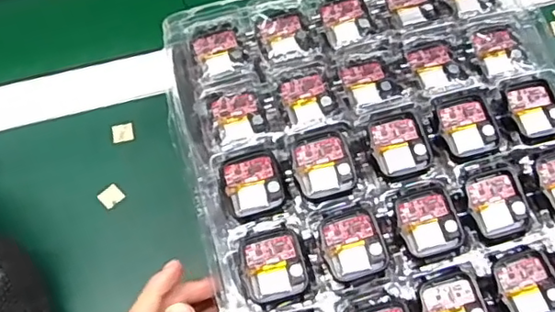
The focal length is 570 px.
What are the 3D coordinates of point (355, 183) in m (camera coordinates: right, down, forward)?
(0.051, 0.018, 0.367)

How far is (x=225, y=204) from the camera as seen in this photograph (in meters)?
0.371

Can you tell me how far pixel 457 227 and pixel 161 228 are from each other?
245mm

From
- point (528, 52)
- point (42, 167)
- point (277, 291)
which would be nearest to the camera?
point (277, 291)

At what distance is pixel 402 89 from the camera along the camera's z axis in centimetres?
39.8

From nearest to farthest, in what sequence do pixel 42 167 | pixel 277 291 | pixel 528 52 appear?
pixel 277 291 → pixel 528 52 → pixel 42 167

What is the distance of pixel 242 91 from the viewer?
0.412 m

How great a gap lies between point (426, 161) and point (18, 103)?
360 millimetres

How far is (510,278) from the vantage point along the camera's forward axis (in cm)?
33.8

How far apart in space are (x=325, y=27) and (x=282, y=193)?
0.454 ft

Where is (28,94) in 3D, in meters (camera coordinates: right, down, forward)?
(-0.216, -0.053, 0.535)

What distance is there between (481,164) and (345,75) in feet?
0.379

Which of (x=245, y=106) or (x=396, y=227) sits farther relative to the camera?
(x=245, y=106)

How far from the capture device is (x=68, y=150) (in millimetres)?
499

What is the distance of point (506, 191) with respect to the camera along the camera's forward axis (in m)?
0.357

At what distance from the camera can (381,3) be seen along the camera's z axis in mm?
432

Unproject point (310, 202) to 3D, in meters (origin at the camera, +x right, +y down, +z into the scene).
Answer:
(0.022, 0.030, 0.366)

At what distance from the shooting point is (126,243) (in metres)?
0.474

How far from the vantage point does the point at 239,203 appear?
37.0 cm

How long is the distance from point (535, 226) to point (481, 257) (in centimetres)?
4.4

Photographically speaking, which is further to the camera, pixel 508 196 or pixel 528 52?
pixel 528 52

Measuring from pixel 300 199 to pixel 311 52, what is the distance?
114 mm

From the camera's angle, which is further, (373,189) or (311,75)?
(311,75)
